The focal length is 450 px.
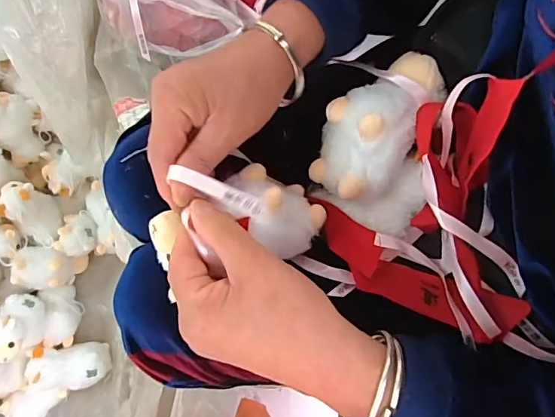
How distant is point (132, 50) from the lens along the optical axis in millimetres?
624

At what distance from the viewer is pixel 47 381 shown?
65.4 centimetres

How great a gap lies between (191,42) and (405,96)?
1.225 feet

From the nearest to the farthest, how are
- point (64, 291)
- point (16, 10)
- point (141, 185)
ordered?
point (141, 185), point (16, 10), point (64, 291)

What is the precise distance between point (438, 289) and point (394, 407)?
143 millimetres

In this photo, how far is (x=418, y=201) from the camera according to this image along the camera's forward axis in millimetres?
361

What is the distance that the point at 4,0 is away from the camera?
1.683ft

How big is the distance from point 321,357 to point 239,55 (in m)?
0.185

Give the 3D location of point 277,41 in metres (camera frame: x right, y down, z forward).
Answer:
(0.000, -0.109, 0.293)

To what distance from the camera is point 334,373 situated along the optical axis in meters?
0.240

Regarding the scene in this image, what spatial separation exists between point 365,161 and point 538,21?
0.132 meters

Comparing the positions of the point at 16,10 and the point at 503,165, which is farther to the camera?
the point at 16,10

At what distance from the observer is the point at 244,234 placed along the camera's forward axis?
0.883 ft

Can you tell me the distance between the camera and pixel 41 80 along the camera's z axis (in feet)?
1.765

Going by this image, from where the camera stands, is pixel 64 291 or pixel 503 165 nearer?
pixel 503 165

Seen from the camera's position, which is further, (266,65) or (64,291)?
(64,291)

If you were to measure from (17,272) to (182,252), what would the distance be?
530mm

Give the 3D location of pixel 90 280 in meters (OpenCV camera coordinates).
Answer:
(-0.331, 0.127, 0.777)

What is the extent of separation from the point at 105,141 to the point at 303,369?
510 millimetres

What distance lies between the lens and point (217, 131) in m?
0.283

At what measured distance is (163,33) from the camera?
601 millimetres

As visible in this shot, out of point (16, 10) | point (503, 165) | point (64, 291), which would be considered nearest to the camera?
point (503, 165)

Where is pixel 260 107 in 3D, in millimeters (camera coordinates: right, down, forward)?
(-11, -66, 295)
